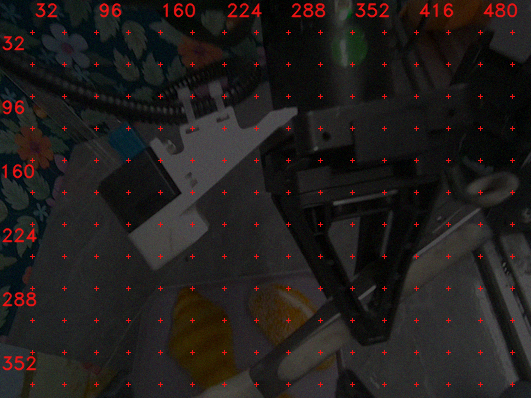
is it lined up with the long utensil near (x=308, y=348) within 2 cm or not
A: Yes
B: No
B
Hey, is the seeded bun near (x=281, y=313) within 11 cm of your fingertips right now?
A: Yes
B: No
B
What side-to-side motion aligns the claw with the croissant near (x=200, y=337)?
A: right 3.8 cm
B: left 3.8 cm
B
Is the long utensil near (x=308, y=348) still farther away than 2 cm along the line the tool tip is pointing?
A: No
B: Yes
B
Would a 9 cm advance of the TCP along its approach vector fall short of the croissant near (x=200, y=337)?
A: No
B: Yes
B
